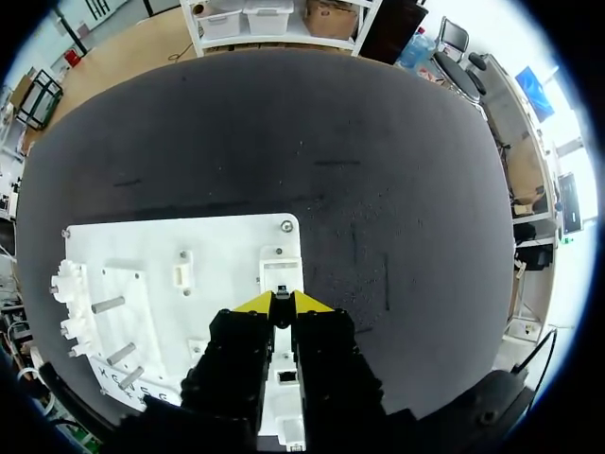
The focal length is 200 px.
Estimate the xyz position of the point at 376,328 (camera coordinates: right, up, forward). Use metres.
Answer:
(0.084, -0.105, 0.162)

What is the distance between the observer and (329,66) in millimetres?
196

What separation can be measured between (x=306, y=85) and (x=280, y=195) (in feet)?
0.440

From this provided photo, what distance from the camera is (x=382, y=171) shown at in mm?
182

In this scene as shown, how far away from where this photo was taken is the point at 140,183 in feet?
0.511

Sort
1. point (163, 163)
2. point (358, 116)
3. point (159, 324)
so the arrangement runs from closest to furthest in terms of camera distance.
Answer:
point (159, 324)
point (163, 163)
point (358, 116)

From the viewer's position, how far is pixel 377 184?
179 millimetres

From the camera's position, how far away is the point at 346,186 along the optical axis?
0.176m

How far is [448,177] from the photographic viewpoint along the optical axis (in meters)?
0.194

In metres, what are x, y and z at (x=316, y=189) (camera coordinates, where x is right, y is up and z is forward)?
(0.022, 0.027, 0.172)

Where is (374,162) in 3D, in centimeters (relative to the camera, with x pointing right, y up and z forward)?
(8.4, 5.9, 18.2)

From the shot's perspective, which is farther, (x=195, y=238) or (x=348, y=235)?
(x=348, y=235)

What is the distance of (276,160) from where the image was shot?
0.564ft

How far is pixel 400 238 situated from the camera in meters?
0.176

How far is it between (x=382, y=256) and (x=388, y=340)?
91mm

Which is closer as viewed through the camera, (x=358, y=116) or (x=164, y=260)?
(x=164, y=260)

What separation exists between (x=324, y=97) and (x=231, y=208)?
0.503 ft

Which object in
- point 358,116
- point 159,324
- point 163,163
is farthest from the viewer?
point 358,116

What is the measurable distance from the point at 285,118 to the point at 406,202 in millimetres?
148

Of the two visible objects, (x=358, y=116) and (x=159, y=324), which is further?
(x=358, y=116)

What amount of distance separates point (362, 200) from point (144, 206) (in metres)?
0.207

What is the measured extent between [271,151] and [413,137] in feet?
0.561

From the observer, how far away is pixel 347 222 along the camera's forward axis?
172mm
